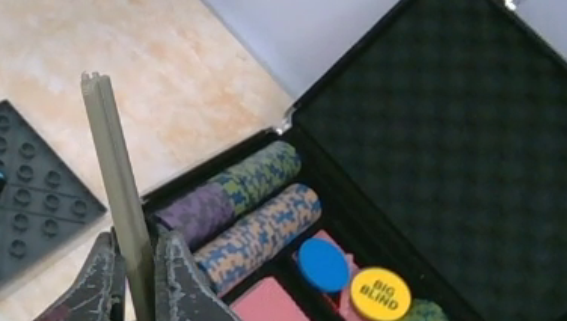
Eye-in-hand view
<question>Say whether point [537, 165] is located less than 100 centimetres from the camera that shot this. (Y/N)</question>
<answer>Y</answer>
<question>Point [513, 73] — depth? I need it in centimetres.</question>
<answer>59.2 centimetres</answer>
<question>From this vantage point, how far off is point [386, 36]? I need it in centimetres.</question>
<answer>61.6 centimetres</answer>
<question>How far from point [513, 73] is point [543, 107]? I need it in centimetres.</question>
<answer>3.8 centimetres</answer>
